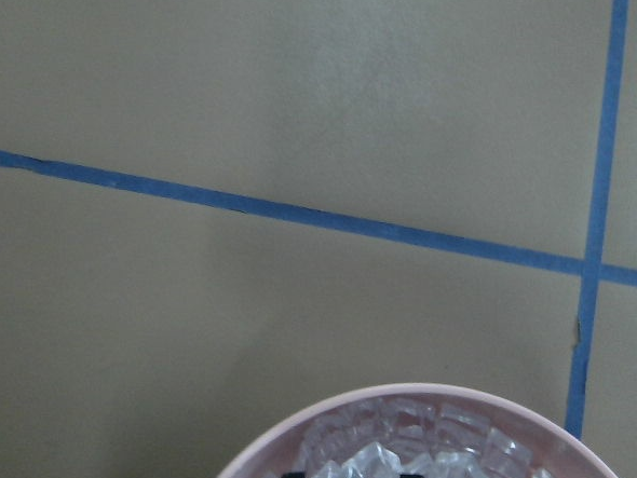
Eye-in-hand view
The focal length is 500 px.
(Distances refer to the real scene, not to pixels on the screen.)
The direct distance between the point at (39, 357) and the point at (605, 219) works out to 34.3cm.
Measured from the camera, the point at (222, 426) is 28.4cm away.
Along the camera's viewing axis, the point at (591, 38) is 31.6cm out.
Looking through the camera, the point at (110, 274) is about 29.3cm away.
